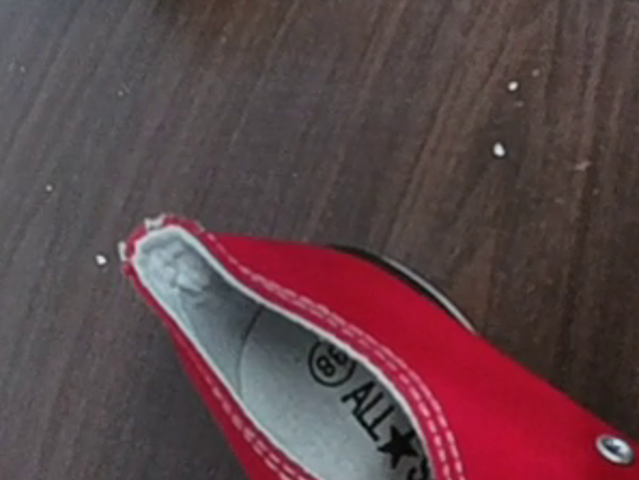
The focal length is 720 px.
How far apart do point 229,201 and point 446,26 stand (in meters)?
0.092

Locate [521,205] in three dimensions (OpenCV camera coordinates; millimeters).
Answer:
(56, -10, 195)

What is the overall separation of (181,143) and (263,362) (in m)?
0.110

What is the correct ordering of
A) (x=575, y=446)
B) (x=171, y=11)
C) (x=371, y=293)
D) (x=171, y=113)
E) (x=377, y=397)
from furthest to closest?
(x=171, y=11), (x=171, y=113), (x=377, y=397), (x=371, y=293), (x=575, y=446)

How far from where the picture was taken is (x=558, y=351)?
0.177 metres

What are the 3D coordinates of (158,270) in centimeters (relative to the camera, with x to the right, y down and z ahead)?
(-3.5, 0.6, 15.5)

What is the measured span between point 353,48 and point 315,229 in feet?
0.214

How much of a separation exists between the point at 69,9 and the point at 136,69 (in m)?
0.078

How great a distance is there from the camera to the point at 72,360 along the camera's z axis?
0.846 ft

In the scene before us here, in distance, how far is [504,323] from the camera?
0.186 m

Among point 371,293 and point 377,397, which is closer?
point 371,293

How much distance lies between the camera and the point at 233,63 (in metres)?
0.267

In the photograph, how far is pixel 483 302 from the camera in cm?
19.1

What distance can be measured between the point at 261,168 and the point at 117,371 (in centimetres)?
8.6

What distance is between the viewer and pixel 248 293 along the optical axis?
0.148m

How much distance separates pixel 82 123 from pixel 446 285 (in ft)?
0.596

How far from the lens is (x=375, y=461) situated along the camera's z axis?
0.172 meters

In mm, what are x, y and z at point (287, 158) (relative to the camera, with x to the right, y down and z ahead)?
(-11, -27, 239)

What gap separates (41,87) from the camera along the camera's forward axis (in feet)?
1.069

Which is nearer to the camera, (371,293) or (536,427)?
(536,427)

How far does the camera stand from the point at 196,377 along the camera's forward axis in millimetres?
156

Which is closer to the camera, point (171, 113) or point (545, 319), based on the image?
point (545, 319)

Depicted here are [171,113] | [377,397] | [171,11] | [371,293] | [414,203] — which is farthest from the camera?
[171,11]
